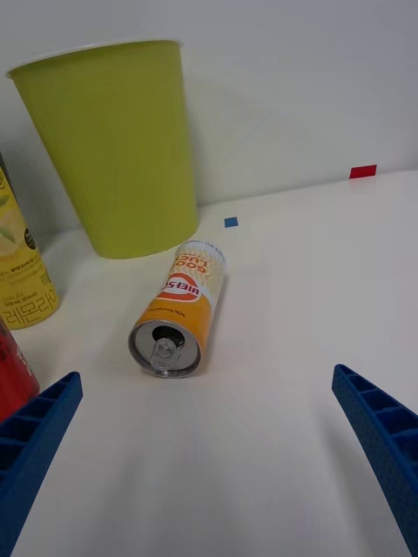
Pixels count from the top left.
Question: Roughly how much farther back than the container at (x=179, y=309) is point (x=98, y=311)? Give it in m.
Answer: 0.115 meters

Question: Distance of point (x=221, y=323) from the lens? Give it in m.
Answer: 0.293 meters

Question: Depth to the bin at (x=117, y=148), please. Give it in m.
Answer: 0.375 meters

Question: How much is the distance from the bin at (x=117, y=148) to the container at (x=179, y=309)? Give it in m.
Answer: 0.233 meters

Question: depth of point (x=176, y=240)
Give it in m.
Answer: 0.456 meters

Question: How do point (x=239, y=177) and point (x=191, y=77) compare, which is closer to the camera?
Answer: point (x=191, y=77)

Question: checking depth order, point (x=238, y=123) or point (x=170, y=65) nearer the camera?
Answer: point (x=170, y=65)

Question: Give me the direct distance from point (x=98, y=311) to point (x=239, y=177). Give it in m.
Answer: 0.353 meters

